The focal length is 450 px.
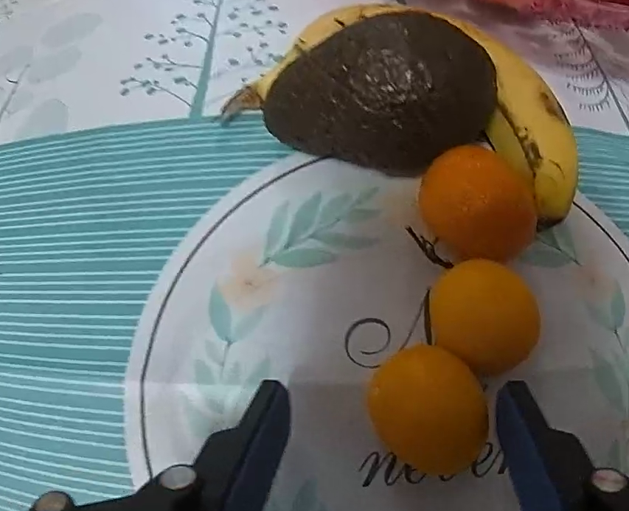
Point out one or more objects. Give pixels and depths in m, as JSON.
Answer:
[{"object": "banana", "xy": [537, 123], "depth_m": 0.147}, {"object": "dark avocado", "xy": [381, 94], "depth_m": 0.135}]

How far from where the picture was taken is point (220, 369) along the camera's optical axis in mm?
141

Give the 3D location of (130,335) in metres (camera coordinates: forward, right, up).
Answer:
(0.147, -0.065, -0.027)

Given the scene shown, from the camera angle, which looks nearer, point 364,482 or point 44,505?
point 44,505

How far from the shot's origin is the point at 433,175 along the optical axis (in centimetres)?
13.5

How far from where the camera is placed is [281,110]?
0.151 m

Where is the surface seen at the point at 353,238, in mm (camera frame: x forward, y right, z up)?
(159, 14, 6)

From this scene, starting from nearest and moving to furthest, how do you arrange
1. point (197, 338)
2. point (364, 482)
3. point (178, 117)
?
1. point (364, 482)
2. point (197, 338)
3. point (178, 117)

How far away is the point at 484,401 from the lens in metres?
0.111

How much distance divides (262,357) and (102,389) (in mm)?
59

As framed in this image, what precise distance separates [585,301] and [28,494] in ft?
0.712

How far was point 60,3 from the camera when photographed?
0.825ft

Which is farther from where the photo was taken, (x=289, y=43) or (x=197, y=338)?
(x=289, y=43)

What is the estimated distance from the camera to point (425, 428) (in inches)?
4.20

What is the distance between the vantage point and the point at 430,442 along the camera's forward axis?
106mm

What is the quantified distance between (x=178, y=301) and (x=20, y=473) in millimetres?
91

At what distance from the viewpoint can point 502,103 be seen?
155mm

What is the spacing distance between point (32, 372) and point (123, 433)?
0.047 m
